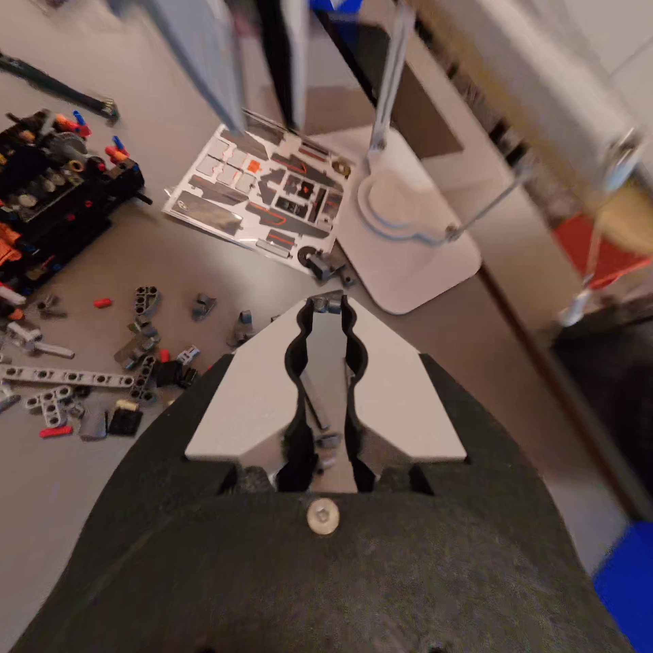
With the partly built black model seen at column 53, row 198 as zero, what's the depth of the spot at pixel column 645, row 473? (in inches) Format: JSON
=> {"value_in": 4.3}
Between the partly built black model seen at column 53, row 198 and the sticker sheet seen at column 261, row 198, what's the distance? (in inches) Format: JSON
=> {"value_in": 6.1}
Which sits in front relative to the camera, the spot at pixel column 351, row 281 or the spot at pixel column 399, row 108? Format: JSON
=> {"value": "spot at pixel column 351, row 281"}
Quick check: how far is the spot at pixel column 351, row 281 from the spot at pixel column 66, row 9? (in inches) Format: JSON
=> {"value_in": 15.4}
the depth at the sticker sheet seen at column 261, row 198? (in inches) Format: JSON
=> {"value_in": 10.7}
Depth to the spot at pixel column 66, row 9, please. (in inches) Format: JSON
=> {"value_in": 10.7}
